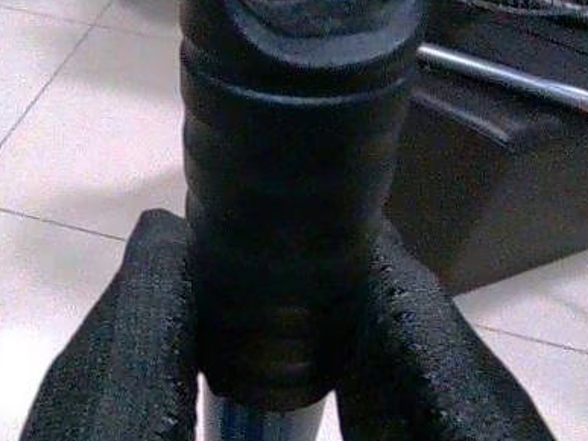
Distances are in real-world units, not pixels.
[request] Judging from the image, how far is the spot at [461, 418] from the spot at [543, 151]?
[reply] 66.9 cm
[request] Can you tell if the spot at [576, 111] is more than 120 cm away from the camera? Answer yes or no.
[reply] no
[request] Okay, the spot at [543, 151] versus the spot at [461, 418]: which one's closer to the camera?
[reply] the spot at [461, 418]
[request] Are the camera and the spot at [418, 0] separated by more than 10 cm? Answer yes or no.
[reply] no
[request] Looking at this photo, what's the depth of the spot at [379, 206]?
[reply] 7.0 cm
